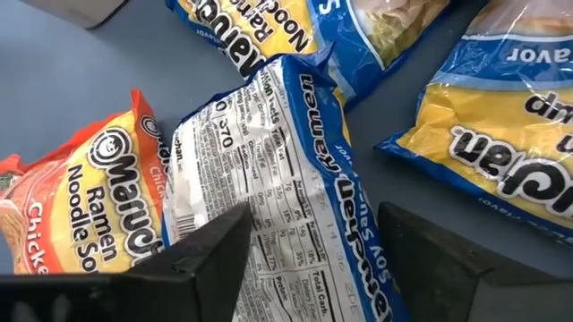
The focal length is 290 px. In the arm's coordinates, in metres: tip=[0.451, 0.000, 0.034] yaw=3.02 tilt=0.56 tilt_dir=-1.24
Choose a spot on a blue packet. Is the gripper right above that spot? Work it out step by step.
Blue packet: at (278, 170)
Spot straight below the gripper: (315, 214)
Offset right in the picture ≈ -0.011 m
Offset up in the picture ≈ 0.016 m
Picture right, in the arm's axes = (cos(yaw), sin(yaw)) = (cos(3.02), sin(3.02)) = (-0.993, 0.121)
Picture up, in the arm's axes = (-sin(yaw), cos(yaw)) = (-0.121, -0.993)
Move = offset right × picture right + offset up × picture up = -0.011 × (-0.993, 0.121) + 0.016 × (-0.121, -0.993) = (0.009, -0.017) m
New position = tip + move = (0.451, 0.000) + (0.009, -0.017) = (0.460, -0.017) m
Length of the move = √(0.009² + (-0.017)²) = 0.019 m
Lined up (within 0.02 m)? 0.019 < 0.02, so yes
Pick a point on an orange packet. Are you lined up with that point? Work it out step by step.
Orange packet: at (81, 206)
Spot straight below the gripper: (315, 214)
Offset right in the picture ≈ -0.117 m
Offset up in the picture ≈ 0.003 m
Picture right, in the arm's axes = (cos(yaw), sin(yaw)) = (cos(3.02), sin(3.02)) = (-0.993, 0.121)
Picture up, in the arm's axes = (-sin(yaw), cos(yaw)) = (-0.121, -0.993)
Move = offset right × picture right + offset up × picture up = -0.117 × (-0.993, 0.121) + 0.003 × (-0.121, -0.993) = (0.116, -0.017) m
New position = tip + move = (0.451, 0.000) + (0.116, -0.017) = (0.567, -0.017) m
Length of the move = √(0.116² + (-0.017)²) = 0.117 m
Lined up (within 0.02 m)? 0.117 ≥ 0.02, so no
